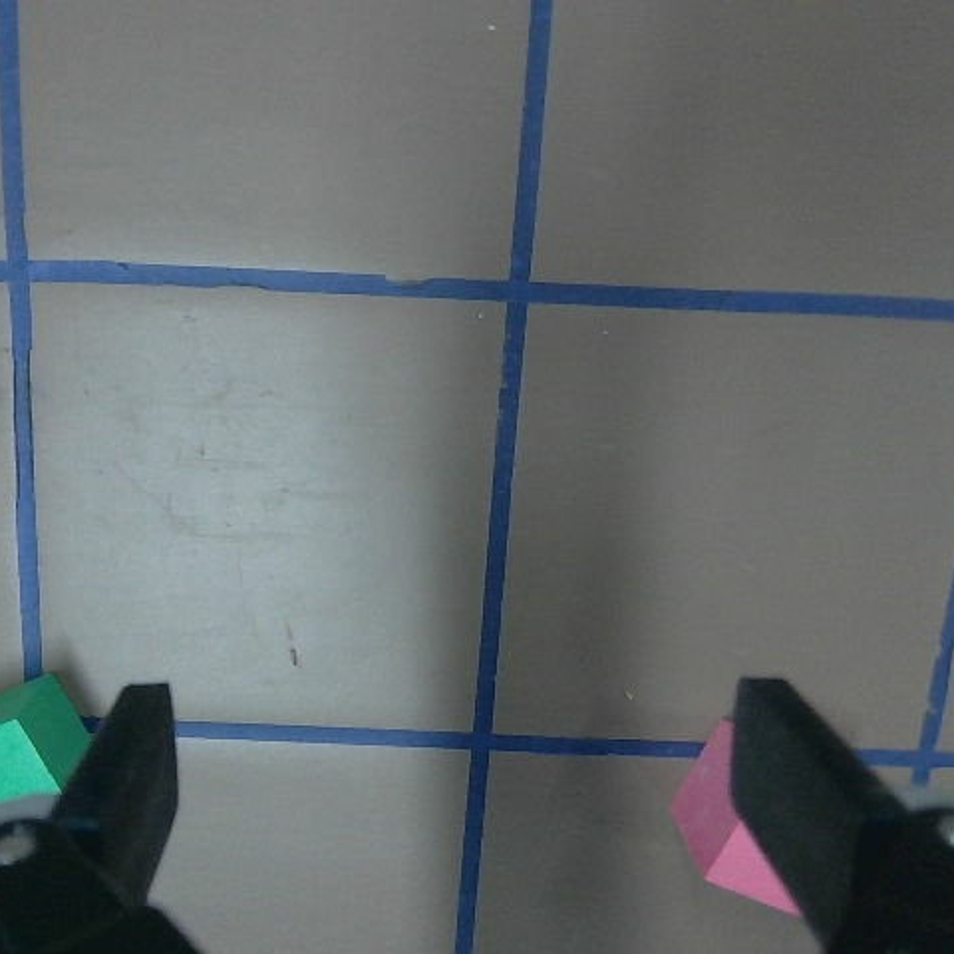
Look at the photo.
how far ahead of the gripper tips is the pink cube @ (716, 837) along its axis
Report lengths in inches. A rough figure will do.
11 in or so.
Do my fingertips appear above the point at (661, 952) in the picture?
Yes.
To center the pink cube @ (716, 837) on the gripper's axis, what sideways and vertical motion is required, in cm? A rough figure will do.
Shift 15 cm right and 20 cm down.
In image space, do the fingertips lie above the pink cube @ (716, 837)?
Yes.
